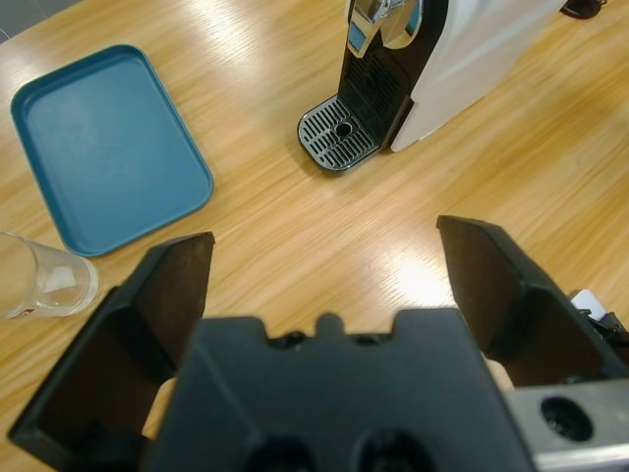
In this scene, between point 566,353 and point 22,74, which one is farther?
point 22,74

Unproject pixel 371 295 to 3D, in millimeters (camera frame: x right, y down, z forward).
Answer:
(58, 47, 335)

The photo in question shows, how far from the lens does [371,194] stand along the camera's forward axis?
0.358m

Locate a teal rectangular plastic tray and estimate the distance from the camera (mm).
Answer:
(108,147), 337 mm

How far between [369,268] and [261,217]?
0.139 m

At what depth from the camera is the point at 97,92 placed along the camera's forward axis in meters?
0.348

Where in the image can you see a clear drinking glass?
(44, 280)

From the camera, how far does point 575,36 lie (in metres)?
0.435

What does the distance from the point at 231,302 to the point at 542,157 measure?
440 mm

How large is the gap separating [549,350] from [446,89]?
28.4 cm

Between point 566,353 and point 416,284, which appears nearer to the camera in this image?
point 566,353

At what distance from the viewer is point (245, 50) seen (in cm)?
37.7

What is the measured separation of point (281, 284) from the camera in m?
0.329

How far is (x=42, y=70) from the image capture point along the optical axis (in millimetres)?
348

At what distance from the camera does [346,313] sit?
32.9cm

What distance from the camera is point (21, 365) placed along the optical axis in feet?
0.951

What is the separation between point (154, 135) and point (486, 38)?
1.151 ft

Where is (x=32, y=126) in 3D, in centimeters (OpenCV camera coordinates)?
(-34.1, -15.2, 33.4)

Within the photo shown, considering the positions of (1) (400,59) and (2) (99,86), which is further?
(2) (99,86)
